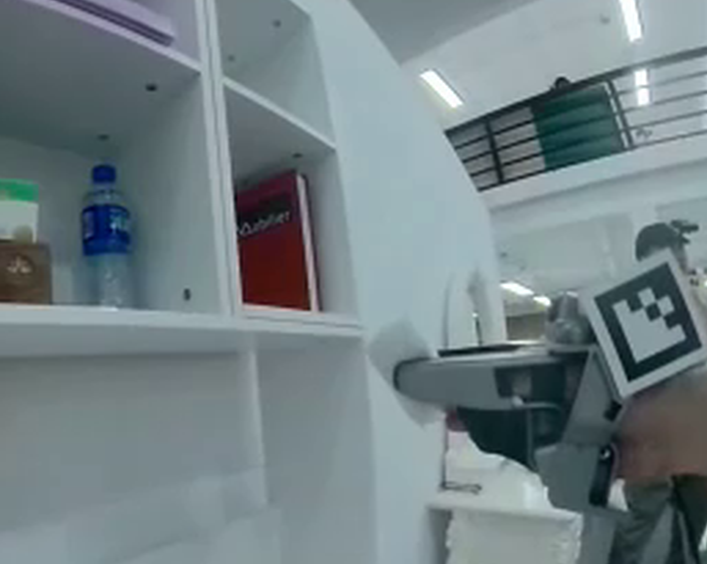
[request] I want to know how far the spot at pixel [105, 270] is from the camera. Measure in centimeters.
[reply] 45.8 centimeters
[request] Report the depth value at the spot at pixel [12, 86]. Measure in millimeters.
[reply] 387 millimeters
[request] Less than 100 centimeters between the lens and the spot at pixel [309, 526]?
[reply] yes
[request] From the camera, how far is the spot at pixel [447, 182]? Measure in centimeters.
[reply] 207.5 centimeters
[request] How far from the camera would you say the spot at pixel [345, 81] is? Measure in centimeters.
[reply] 140.7 centimeters
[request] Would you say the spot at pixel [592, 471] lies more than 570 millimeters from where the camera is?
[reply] no
